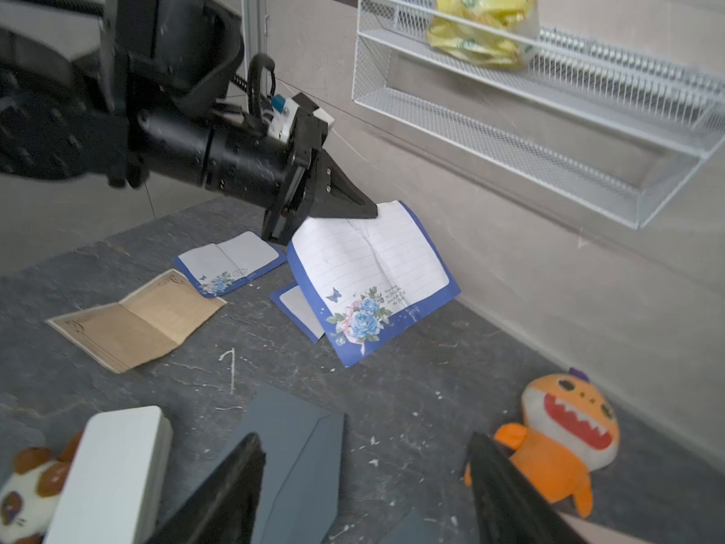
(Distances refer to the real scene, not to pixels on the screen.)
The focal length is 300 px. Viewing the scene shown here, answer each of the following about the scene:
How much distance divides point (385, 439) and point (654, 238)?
1.534 ft

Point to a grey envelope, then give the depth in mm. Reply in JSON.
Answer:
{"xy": [303, 448], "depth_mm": 388}

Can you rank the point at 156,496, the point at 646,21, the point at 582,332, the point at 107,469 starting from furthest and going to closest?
the point at 582,332 → the point at 646,21 → the point at 156,496 → the point at 107,469

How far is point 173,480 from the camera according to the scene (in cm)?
34.6

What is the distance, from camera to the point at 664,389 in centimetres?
50.6

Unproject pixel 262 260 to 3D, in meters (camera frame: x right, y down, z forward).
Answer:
(-0.195, -0.021, 0.604)

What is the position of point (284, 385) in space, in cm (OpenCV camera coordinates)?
(-11.1, 15.2, 44.3)

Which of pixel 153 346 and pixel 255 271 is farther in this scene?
pixel 255 271

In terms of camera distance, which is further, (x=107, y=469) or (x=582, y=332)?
(x=582, y=332)

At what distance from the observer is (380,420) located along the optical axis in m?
0.430

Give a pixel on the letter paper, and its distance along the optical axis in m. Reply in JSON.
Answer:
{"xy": [372, 271], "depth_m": 0.270}

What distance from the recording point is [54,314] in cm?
45.3

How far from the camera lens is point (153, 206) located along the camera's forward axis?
68.1 cm

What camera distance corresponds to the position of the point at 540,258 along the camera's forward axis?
529mm

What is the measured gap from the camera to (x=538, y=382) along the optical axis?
444 mm

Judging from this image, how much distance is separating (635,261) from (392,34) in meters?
0.484

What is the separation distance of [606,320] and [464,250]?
264mm

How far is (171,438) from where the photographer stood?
1.214 feet

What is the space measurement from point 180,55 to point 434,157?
0.464 m
